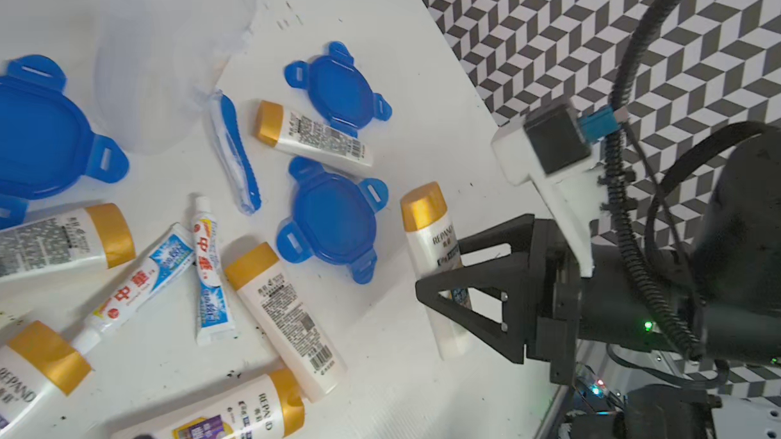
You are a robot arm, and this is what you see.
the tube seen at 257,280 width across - 36 mm.
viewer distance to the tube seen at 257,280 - 334 mm.
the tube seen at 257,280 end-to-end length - 119 mm.
